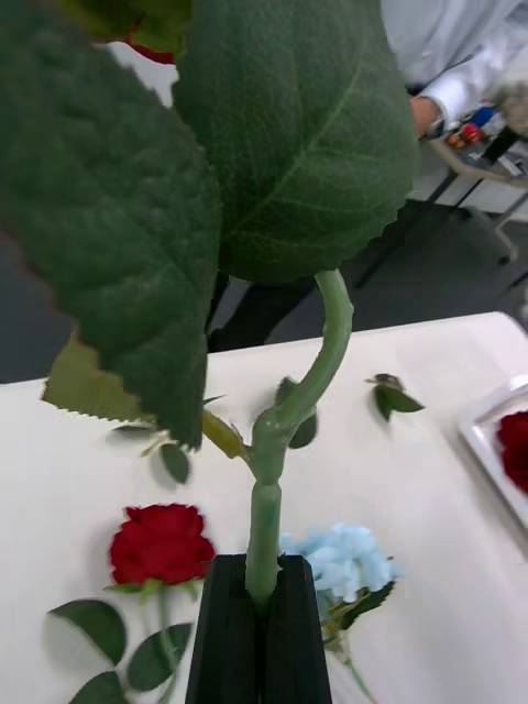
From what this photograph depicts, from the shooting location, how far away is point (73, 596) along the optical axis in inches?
13.42

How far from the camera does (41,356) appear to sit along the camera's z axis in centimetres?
123.8

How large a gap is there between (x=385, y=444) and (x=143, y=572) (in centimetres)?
36.4

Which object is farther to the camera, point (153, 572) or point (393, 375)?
point (393, 375)

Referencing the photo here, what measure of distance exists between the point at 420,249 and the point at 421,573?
250.3 centimetres

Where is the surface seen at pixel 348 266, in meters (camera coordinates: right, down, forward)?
(0.440, -0.436, 2.199)

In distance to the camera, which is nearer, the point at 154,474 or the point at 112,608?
the point at 112,608

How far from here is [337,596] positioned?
0.369 metres

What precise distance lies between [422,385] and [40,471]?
21.79 inches

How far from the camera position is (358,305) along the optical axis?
6.679ft

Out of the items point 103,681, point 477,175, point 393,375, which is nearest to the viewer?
point 103,681

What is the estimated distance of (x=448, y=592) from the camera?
490 millimetres

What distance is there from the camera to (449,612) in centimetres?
47.7

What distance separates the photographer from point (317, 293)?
6.417 feet

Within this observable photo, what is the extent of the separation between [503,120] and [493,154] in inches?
21.85

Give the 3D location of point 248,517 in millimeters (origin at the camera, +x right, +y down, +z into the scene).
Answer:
(-14, 169, 440)

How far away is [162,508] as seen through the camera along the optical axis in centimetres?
34.9

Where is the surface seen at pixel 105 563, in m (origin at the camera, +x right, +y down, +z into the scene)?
(-0.133, 0.180, 0.364)

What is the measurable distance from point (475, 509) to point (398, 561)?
0.550 ft

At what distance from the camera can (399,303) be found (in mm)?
2209

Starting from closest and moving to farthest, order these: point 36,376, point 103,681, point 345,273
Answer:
point 103,681
point 36,376
point 345,273

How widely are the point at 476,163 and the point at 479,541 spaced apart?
1654mm

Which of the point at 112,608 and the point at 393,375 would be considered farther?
the point at 393,375
